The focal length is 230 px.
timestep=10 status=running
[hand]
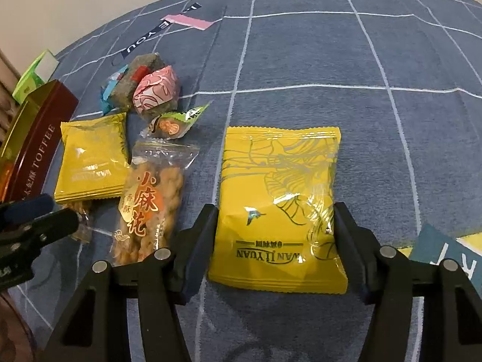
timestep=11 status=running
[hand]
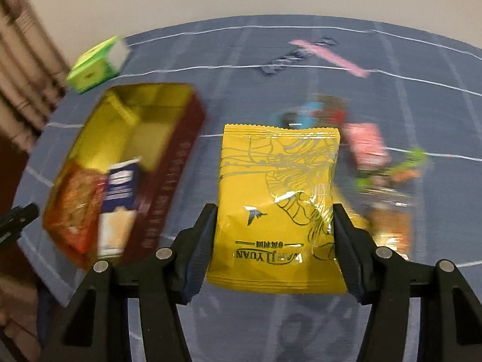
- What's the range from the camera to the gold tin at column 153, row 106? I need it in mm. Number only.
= 303
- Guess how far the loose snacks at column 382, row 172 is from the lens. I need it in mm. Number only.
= 198
